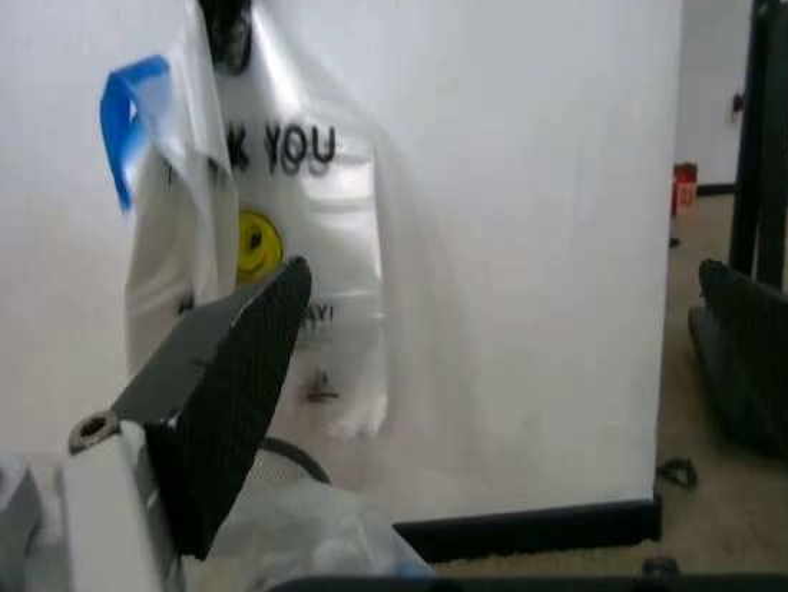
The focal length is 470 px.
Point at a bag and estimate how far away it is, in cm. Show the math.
Location: (218, 149)
Edges: (135, 223), (376, 217)
Size in pixels = √((376 − 135)² + (223 − 217)²) = 241 px
Real size ≈ 23.3 cm
Depth = focal length × real size ÷ size in pixels = 470 × 23.3 ÷ 241 = 45.4 cm
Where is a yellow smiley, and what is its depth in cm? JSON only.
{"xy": [260, 240], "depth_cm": 51.7}
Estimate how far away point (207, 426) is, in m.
0.077
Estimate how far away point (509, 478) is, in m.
0.638
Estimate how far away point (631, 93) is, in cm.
55.0
